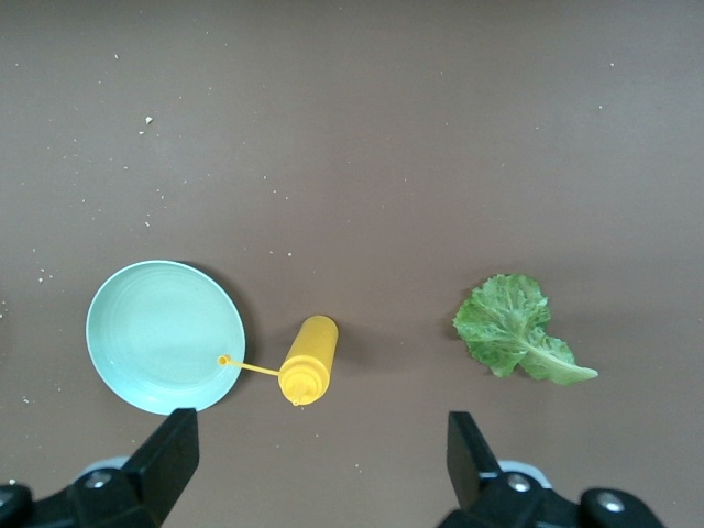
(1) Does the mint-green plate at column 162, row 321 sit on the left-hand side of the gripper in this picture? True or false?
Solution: True
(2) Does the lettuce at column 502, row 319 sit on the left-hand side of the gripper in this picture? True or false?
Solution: False
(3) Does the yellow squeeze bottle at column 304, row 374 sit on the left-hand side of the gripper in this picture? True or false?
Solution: True
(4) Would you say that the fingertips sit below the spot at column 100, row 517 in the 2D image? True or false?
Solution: False
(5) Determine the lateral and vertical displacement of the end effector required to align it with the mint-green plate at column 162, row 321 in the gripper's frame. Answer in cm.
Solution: 22.9 to the left, then 5.4 down
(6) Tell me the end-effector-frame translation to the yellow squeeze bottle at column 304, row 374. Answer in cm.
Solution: 3.3 to the left, then 6.3 down, then 21.3 forward
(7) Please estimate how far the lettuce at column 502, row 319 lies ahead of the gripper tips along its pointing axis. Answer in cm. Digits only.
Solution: 33.6
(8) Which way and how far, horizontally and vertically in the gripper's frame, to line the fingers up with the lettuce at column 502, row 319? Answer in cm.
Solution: 18.9 to the right, then 4.3 down
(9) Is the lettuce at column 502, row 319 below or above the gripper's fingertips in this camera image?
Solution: Above
